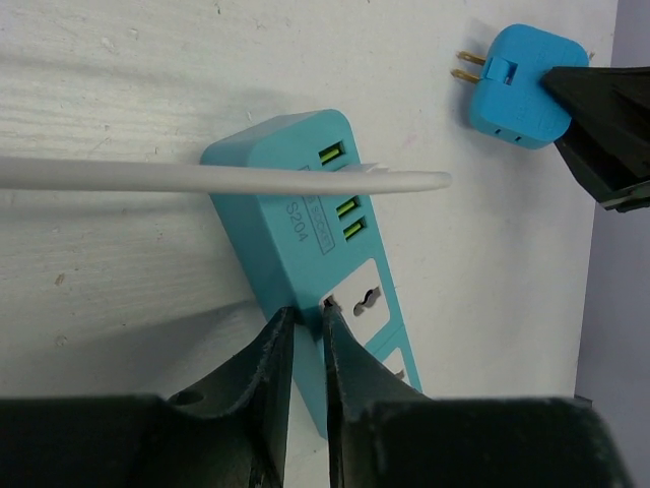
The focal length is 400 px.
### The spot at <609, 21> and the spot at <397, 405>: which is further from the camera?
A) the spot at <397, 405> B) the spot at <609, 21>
B

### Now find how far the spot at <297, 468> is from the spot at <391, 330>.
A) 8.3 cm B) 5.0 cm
A

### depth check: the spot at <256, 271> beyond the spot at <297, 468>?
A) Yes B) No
B

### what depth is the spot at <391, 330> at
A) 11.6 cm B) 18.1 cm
B

